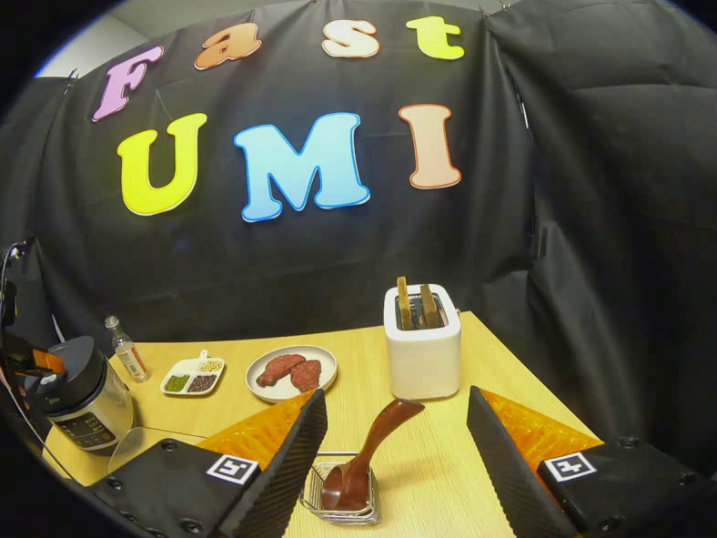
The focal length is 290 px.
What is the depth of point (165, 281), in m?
0.690
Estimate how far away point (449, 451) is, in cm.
34.4
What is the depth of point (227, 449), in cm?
7.3
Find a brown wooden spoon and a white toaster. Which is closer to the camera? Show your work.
Brown wooden spoon: at (347, 482), depth ≈ 22.4 cm
White toaster: at (419, 350), depth ≈ 43.4 cm
Depths: 22.4 < 43.4
Answer: brown wooden spoon
